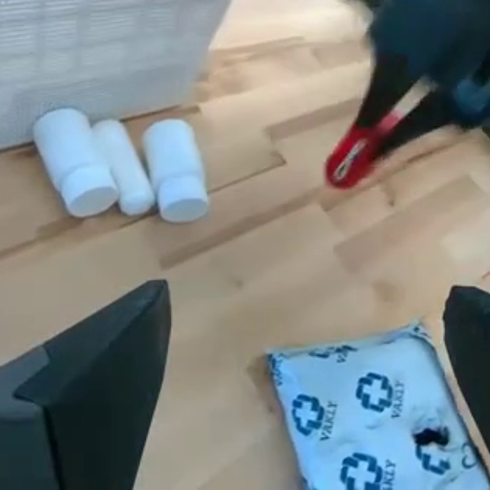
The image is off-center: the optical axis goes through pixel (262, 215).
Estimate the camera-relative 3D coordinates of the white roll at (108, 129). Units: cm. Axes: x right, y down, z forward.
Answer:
[-11.7, -6.5, 38.2]
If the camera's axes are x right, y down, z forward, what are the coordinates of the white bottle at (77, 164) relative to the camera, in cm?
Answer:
[-12.8, -3.6, 34.7]
